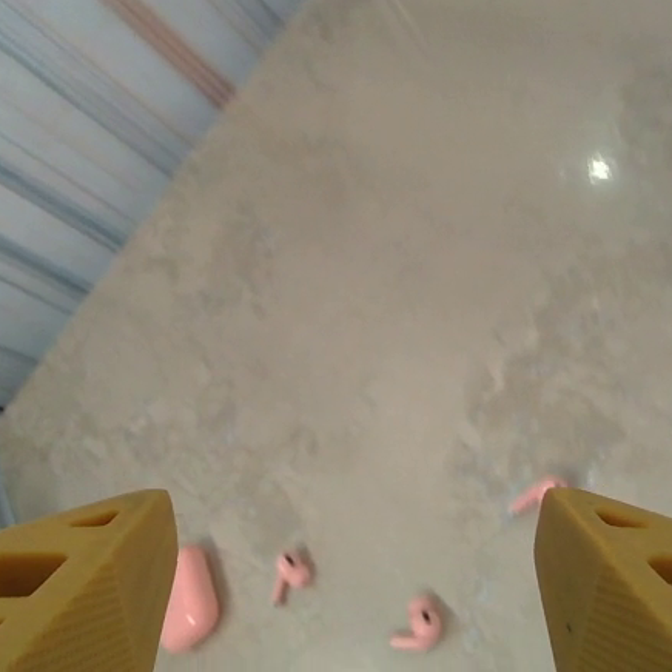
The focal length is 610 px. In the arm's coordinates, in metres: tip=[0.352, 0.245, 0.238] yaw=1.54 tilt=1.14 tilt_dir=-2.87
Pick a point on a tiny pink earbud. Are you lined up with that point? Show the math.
Tiny pink earbud: pixel (423, 611)
Going straight down, the gripper lands at: (652, 632)
Error right in the picture ≈ -0.104 m
Error up in the picture ≈ 0.013 m
Picture right, in the arm's axes = (cos(yaw), sin(yaw)) = (cos(1.54), sin(1.54)) = (0.031, 1.000)
Picture up, in the arm's axes = (-sin(yaw), cos(yaw)) = (-1.000, 0.031)
Move = error right × picture right + error up × picture up = -0.104 × (0.031, 1.000) + 0.013 × (-1.000, 0.031) = (-0.016, -0.104) m
Goal = tip + move = (0.352, 0.245) + (-0.016, -0.104) = (0.336, 0.141) m
Distance to move = √((-0.016)² + (-0.104)²) = 0.105 m
Lined up (within 0.02 m)? 0.105 ≥ 0.02, so no
